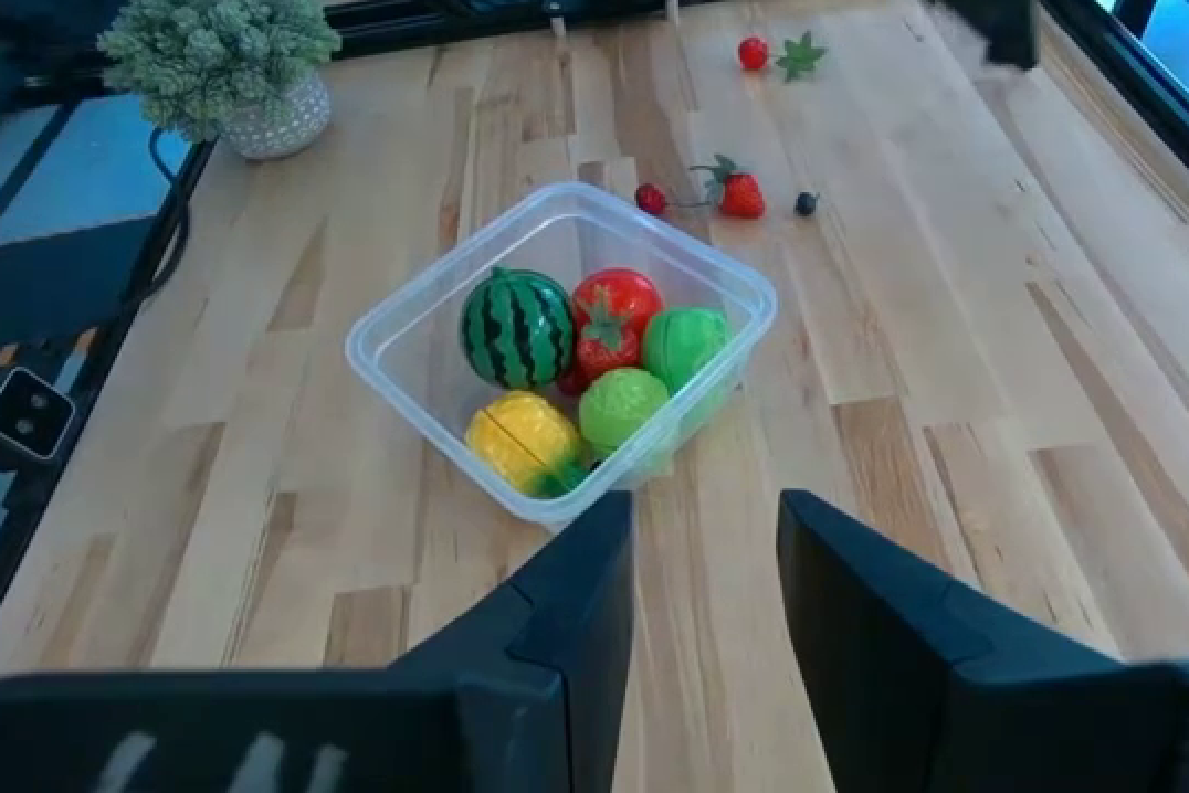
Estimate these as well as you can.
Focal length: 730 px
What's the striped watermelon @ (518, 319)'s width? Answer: Approx. 5.7 centimetres.
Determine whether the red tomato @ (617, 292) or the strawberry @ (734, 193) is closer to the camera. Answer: The red tomato.
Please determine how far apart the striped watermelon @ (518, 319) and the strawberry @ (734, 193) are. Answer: Approx. 20.4 centimetres.
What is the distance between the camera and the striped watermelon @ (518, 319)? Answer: Approx. 37.2 centimetres.
